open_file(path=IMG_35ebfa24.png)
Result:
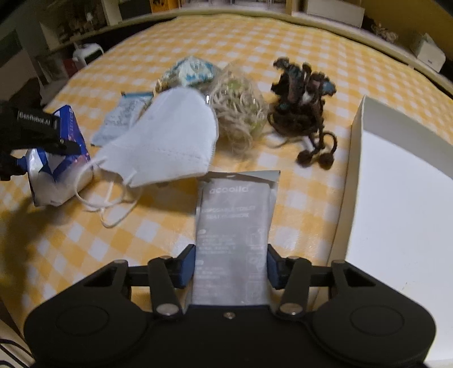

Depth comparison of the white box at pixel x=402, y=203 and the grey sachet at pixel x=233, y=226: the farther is the white box.
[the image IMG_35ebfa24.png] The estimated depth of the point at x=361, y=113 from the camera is 0.186 m.
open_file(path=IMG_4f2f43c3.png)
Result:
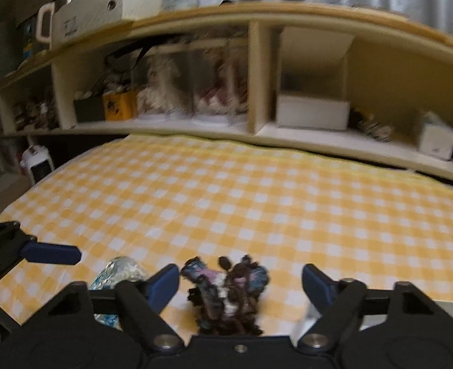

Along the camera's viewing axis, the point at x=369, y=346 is 0.044 m out.
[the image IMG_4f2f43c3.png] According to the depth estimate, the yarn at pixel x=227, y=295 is 0.201 m from the camera.
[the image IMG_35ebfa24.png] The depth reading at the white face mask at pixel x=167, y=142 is 0.173 m.
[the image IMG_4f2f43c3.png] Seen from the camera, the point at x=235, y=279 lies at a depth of 0.212 m.
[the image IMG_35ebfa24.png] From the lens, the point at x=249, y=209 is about 0.137 m away.
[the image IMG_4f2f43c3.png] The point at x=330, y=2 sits 0.576 m from the camera.
